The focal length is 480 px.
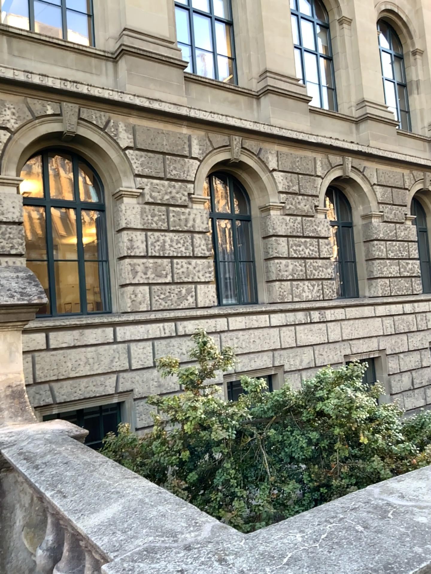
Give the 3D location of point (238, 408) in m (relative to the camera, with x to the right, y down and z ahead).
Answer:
(0.14, 0.79, 2.95)

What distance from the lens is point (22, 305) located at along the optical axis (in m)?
3.44

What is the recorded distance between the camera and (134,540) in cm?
134

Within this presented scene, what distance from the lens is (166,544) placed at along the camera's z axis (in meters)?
1.29

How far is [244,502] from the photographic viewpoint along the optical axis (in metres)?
2.69

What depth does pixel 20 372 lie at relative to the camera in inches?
136

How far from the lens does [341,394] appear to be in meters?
2.74

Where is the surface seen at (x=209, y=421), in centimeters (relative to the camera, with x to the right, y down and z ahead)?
(-3, 82, 280)

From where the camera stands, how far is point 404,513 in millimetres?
1402

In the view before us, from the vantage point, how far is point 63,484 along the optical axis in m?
1.82

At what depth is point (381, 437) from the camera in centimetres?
287

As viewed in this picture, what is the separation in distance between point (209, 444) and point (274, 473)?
436 millimetres

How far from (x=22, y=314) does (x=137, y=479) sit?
206cm

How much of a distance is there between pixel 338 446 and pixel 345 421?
182mm

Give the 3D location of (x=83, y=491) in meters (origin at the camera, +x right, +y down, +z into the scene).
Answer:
(-0.47, 0.76, 1.72)
